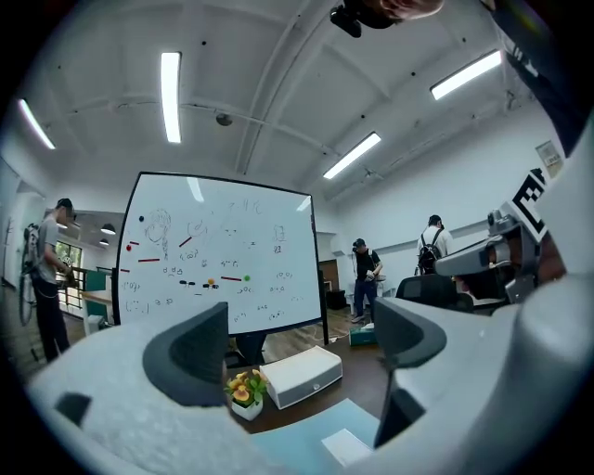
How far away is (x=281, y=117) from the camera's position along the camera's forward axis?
1.999 metres

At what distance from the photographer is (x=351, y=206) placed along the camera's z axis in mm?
3927

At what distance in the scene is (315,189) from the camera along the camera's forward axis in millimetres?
4196

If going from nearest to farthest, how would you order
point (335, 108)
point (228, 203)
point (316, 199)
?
point (228, 203), point (335, 108), point (316, 199)

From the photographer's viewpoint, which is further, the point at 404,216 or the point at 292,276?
the point at 404,216

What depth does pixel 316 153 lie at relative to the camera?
281.8 centimetres

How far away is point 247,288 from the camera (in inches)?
27.85

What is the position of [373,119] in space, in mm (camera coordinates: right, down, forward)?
(1297, -2053, 1877)

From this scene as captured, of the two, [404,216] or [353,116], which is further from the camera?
[404,216]

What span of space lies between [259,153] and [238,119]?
0.810 meters

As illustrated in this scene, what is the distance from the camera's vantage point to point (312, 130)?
2.270 m

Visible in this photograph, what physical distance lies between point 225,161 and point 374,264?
12.931 ft

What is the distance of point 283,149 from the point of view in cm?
272.7

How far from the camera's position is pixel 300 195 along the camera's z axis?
103.1cm

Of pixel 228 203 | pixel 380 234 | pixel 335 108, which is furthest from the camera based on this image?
pixel 380 234

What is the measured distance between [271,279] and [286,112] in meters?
2.604

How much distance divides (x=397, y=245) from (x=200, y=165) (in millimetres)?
4773

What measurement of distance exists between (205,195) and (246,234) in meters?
0.344

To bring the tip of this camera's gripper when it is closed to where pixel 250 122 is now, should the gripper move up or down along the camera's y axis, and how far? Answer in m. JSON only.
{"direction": "up", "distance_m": 1.967}

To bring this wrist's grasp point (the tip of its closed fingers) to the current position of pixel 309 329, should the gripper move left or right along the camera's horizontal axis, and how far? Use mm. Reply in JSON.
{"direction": "right", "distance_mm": 177}

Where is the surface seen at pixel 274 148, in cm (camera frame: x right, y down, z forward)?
(-54.3, -185.2, 269.0)

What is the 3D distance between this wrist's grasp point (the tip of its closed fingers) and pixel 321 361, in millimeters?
484

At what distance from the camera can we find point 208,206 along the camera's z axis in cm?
71.8

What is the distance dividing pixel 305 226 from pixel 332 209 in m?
3.595

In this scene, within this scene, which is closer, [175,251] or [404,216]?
[175,251]

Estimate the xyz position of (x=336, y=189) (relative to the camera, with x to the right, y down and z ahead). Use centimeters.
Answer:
(108.7, -136.4, 398.0)

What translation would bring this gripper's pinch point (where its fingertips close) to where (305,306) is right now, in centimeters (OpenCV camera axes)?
(3.0, 39.2, 71.2)
